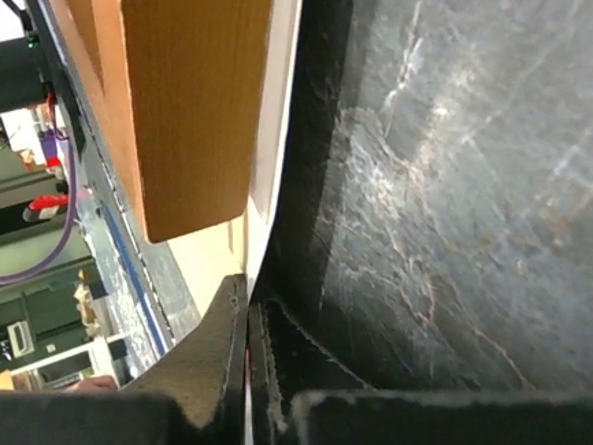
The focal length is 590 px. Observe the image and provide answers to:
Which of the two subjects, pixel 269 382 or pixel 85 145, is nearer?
pixel 269 382

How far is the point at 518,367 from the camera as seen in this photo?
0.070m

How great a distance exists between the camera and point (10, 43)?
1.657 ft

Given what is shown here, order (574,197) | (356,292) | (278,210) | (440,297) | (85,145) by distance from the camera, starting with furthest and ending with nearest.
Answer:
(85,145) > (278,210) > (356,292) > (440,297) > (574,197)

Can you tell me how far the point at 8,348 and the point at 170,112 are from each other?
6.158 metres

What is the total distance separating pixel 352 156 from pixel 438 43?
0.027 metres

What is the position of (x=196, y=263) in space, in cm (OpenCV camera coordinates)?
(-3.6, 1.4, 20.8)

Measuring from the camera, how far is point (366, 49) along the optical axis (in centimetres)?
7.8

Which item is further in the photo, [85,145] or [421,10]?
[85,145]

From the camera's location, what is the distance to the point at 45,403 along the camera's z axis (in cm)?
3.3

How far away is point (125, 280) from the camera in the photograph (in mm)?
511

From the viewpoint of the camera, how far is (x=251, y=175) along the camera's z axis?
0.107 metres

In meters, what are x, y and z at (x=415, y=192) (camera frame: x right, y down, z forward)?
(0.015, -0.004, 0.078)

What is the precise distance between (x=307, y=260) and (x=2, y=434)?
0.090m

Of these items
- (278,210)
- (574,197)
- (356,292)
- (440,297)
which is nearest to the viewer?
(574,197)

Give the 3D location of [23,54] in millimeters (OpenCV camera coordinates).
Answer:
(-243, -150, 508)

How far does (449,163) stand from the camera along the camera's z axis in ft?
0.230

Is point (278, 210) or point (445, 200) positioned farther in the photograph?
point (278, 210)

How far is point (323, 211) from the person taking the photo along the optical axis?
106 mm

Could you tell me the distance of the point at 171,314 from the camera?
33.0 cm

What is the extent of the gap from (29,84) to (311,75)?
49.1 cm

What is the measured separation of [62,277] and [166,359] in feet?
19.896

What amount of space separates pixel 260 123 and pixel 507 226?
45 millimetres
